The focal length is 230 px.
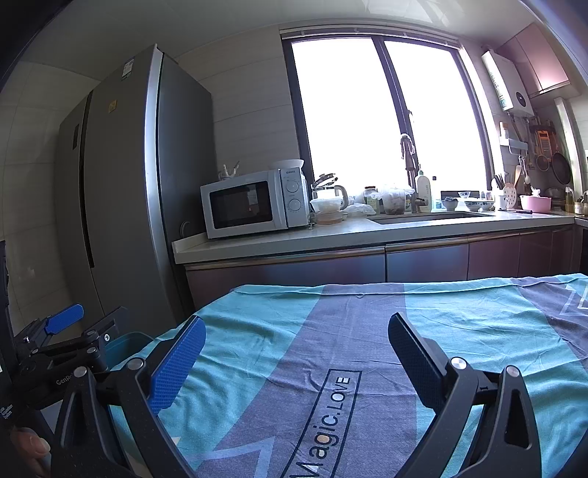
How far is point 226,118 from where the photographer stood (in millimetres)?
1180

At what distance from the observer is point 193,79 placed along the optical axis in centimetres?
88.3

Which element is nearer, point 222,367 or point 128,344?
point 222,367

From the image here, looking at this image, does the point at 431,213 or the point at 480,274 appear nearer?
the point at 480,274

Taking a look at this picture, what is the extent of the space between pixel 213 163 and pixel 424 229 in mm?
1159

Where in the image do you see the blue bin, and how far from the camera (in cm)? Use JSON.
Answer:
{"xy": [127, 344], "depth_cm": 43.6}

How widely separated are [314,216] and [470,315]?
84.0 cm

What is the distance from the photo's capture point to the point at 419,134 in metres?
1.195

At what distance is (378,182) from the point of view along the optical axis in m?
1.272

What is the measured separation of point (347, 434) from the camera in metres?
0.150

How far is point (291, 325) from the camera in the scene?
362 millimetres

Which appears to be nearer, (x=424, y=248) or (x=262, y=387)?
(x=262, y=387)

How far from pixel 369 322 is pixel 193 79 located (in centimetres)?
139.3

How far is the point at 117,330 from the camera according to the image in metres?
0.131

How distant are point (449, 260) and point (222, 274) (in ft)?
2.660

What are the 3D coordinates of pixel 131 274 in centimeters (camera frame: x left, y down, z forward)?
(66.0, 8.1, 72.9)

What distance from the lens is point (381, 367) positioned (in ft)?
0.756

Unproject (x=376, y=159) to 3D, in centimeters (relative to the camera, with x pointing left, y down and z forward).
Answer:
(-50.3, -59.5, 126.2)
